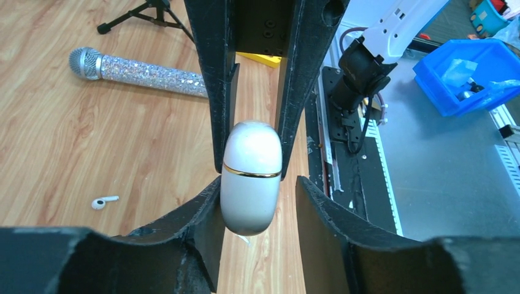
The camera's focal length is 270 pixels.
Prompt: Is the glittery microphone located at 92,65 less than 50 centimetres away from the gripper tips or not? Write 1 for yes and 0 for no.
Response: 1

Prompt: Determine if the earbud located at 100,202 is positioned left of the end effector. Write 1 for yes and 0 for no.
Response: 1

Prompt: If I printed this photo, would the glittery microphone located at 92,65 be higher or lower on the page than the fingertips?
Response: The glittery microphone located at 92,65 is higher in the photo.

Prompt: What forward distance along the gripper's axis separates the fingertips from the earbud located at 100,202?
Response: Still 3.2 inches.

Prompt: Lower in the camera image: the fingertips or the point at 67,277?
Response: In the camera image, the point at 67,277 appears lower than the fingertips.

